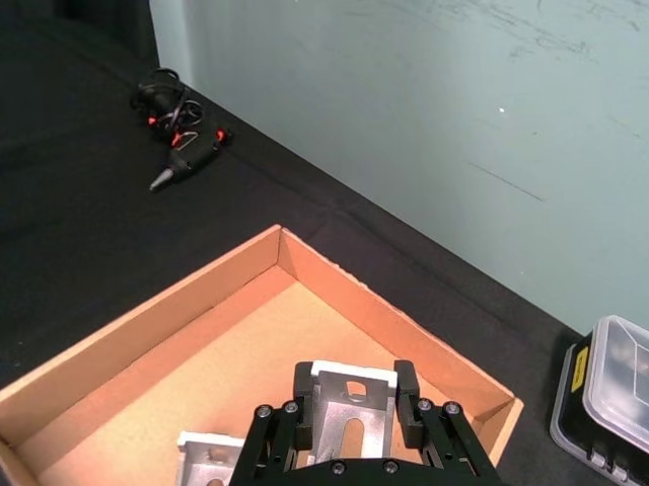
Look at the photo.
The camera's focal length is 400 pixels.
**Using depth, how far is pixel (376, 375) from the angle iron located at (350, 406)? Round it.**
1 inch

**Checking: how far is pixel (141, 381) from my camera right now? Round it.**
9 inches

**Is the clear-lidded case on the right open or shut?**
The case appears to be shut.

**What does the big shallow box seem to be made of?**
Brown cardboard

**Compare the depth of pixel (456, 287) and the angle iron located at (350, 406); which is closer to the camera?**
The angle iron located at (350, 406)

**distance pixel (168, 158) and pixel (75, 125)
Round it.**
5 inches

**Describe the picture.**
A black gripper holds a silver metal bracket over a shallow cardboard box containing another metal piece, with a corded black tool and a clear-lidded case nearby on a black cloth beside a pale blue-grey wall.

